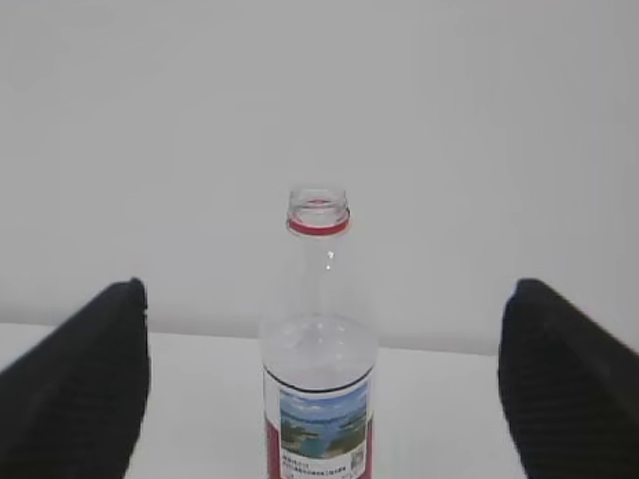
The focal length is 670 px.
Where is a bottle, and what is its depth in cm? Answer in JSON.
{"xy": [318, 344], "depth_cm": 34.5}
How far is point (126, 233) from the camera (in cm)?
57.2
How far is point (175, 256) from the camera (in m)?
0.575
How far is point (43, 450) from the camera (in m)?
0.078
